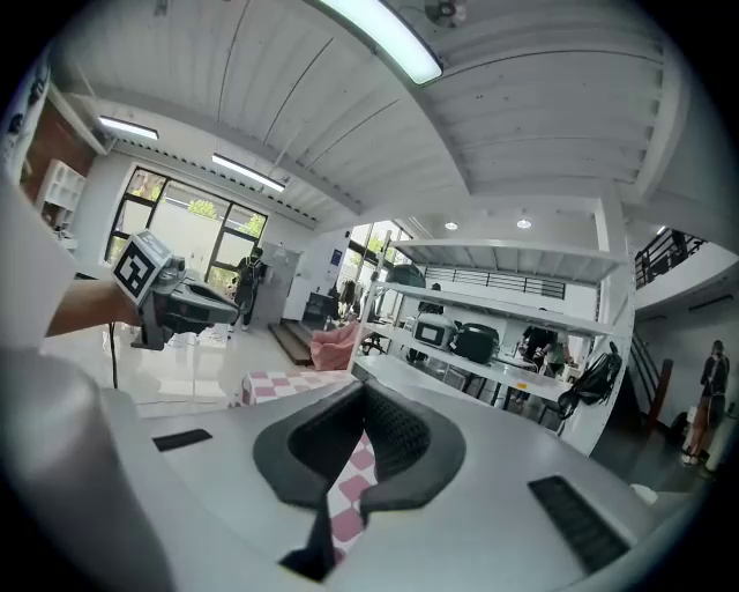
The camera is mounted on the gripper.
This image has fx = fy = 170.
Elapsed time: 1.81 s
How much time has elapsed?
1.81 s

When you look at this picture and think about how far things are from the camera, which would you say is nearer, the spot at <284, 293> or the covered table seen at <290, 384>?
Looking at the spot at <284, 293> and the covered table seen at <290, 384>, the camera sits closer to the covered table seen at <290, 384>.

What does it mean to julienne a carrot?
Cut it into thin matchstick strips

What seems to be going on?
Someone seems to be holding up hand-held grippers in a large indoor workspace.

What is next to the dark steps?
A pink beanbag-like seat

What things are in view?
Grippers, shelves, bags, people, windows, ceiling lights, railings

